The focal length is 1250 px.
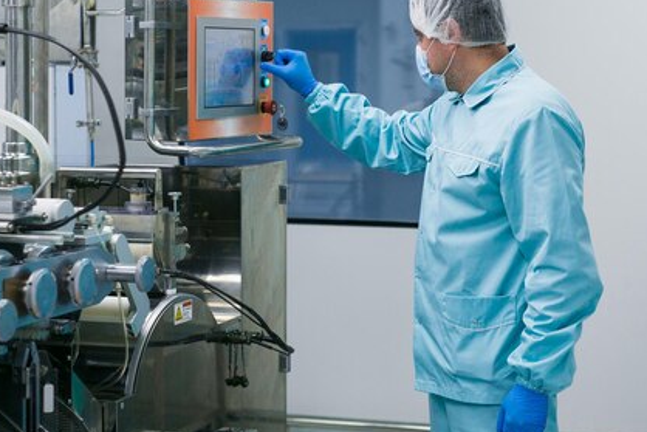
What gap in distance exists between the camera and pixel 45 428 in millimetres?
1897

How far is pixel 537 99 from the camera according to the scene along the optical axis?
2.27m

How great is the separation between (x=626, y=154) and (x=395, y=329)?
94cm

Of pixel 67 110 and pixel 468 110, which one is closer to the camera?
pixel 468 110

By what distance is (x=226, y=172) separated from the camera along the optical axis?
10.3ft

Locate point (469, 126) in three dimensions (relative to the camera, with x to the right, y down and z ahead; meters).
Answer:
(0.28, -0.17, 2.40)

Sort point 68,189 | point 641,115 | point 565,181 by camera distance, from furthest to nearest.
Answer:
point 641,115 > point 68,189 > point 565,181

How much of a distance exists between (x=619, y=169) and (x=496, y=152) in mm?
1604

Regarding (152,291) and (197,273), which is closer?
(152,291)

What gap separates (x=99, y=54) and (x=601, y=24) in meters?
1.73

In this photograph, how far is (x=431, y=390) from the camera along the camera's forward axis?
2.39m

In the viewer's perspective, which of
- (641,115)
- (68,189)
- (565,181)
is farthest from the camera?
(641,115)

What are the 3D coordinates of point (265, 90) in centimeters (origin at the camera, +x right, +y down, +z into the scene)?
(-13, -27, 271)

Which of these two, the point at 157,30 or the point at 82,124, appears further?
the point at 82,124

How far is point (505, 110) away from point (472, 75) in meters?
0.16

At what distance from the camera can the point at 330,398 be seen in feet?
13.7

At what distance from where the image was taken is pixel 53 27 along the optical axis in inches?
147

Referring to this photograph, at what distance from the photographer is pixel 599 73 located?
379 centimetres

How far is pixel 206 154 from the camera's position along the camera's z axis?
2.41 meters

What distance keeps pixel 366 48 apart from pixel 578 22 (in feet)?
2.33

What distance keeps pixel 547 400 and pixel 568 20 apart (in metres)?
1.85

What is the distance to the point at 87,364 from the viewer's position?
2193mm

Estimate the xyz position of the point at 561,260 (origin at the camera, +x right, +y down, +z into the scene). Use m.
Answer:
(0.42, 0.08, 2.20)
